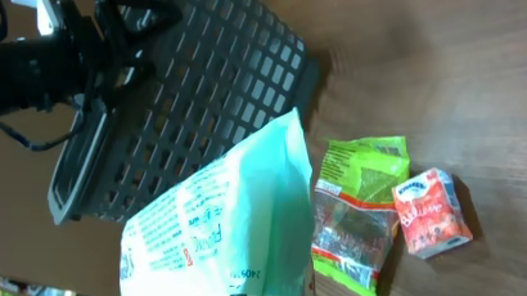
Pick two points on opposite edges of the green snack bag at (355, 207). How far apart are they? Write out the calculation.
Physical size ≈ 16.3 cm
Endpoints: (339, 283), (371, 138)
Size in pixels = √((371 − 339)² + (283 − 138)²) = 148 px
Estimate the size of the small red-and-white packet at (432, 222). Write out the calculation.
Physical size ≈ 7.6 cm
Endpoints: (416, 176), (443, 251)
Size in pixels = √((443 − 416)² + (251 − 176)²) = 80 px
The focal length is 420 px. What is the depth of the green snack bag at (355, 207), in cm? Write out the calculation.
Depth = focal length × physical size ÷ size in pixels = 420 × 16.3 ÷ 148 = 46.3 cm
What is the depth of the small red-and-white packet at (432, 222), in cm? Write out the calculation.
Depth = focal length × physical size ÷ size in pixels = 420 × 7.6 ÷ 80 = 39.9 cm
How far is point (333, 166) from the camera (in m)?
0.51
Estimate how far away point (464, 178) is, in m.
0.40
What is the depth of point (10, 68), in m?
0.33
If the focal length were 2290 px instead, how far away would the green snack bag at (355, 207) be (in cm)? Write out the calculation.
Depth = focal length × physical size ÷ size in pixels = 2290 × 16.3 ÷ 148 = 252.2 cm
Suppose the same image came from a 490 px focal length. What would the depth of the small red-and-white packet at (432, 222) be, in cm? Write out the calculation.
Depth = focal length × physical size ÷ size in pixels = 490 × 7.6 ÷ 80 = 46.5 cm
